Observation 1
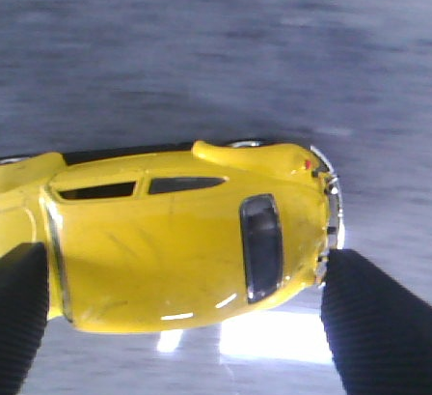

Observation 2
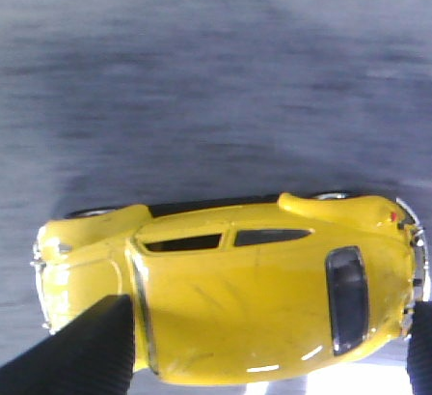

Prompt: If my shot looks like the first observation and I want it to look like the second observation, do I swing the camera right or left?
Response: Left.

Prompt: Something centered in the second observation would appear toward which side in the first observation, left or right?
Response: Left.

